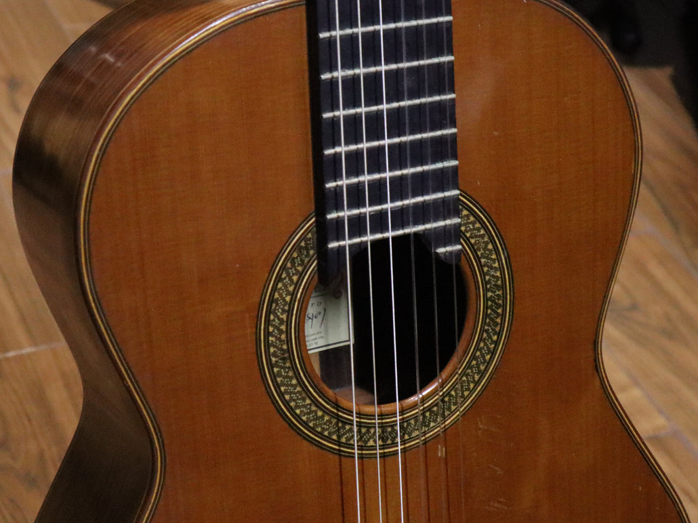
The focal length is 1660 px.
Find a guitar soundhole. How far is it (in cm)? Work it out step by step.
Pixel: (392, 323)
Edges: (347, 400), (434, 255)
Size in pixels = √((434 − 347)² + (400 − 255)²) = 169 px
Actual size ≈ 8.6 cm
Distance = focal length × actual size ÷ size in pixels = 1660 × 8.6 ÷ 169 = 84.5 cm
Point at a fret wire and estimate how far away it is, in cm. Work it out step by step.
Pixel: (385, 26)
Edges: (318, 35), (451, 17)
Size in pixels = √((451 − 318)² + (35 − 17)²) = 134 px
Actual size ≈ 5.9 cm
Distance = focal length × actual size ÷ size in pixels = 1660 × 5.9 ÷ 134 = 73.1 cm
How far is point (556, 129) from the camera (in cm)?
80.0
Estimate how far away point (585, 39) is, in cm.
79.1
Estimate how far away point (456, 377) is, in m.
0.813
